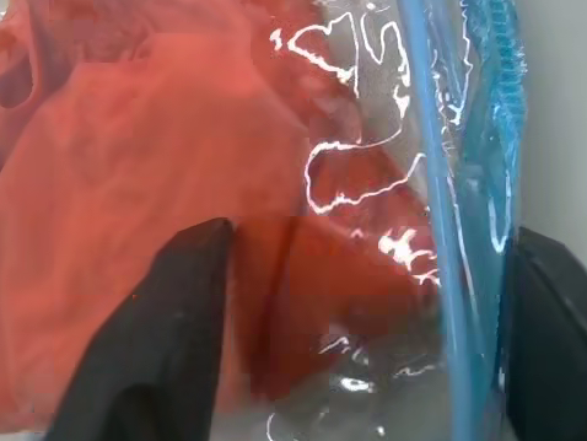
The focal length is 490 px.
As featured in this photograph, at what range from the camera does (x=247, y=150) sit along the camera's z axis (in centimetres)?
10.2

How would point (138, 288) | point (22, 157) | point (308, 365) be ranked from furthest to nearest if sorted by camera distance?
point (22, 157) → point (308, 365) → point (138, 288)

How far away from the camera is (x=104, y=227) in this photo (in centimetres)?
12.0

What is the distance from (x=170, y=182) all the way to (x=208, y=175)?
0.01 metres

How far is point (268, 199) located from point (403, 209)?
0.088 ft

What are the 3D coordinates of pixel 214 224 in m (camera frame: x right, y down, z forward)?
(-0.015, 0.001, 0.092)

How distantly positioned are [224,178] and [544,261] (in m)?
0.06

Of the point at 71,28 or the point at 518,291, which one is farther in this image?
the point at 71,28

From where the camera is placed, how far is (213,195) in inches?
4.11

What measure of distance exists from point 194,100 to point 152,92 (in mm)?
15

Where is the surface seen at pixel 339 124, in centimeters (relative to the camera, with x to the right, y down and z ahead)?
(0.9, -1.9, 9.7)

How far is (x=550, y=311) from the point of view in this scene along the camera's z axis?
6.9 centimetres

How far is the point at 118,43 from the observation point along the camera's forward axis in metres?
0.14

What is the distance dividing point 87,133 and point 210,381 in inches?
3.19

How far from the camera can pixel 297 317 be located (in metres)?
0.10

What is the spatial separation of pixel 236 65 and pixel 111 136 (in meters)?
0.04

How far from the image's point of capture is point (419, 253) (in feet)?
0.28

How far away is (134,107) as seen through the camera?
12.0 cm

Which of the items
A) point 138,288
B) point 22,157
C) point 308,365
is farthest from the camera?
point 22,157

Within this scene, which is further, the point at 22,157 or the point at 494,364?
the point at 22,157

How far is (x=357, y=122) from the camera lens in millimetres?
98

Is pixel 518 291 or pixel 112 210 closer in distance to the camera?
pixel 518 291

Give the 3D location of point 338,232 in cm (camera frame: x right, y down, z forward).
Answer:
(0.8, 0.2, 9.0)
